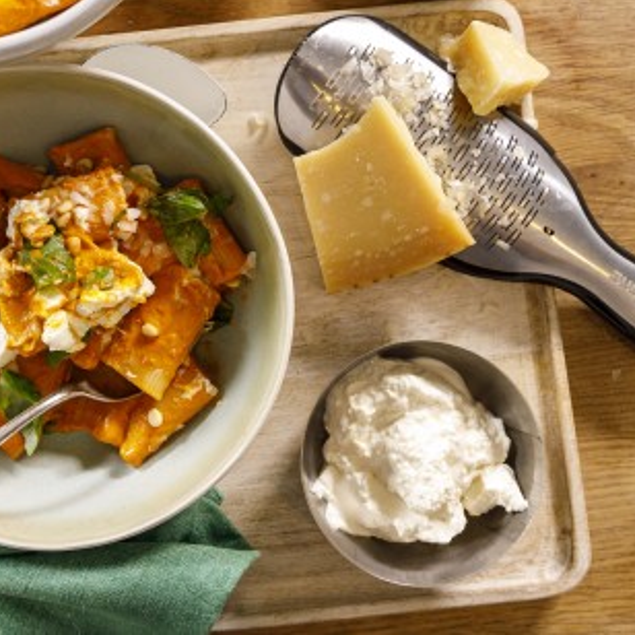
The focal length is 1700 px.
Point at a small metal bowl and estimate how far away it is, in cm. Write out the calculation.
Position in the image: (477, 528)
Edge pixels: (384, 580), (495, 368)
Span in the image = √((495 − 384)² + (580 − 368)²) = 239 px
Physical span ≈ 10.6 cm
Distance = focal length × physical span ÷ span in the image = 1700 × 10.6 ÷ 239 = 75.4 cm
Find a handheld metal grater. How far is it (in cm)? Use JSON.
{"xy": [506, 194], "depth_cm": 76.2}
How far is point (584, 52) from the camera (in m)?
0.800
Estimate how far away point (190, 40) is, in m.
0.768
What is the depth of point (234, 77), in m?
0.773
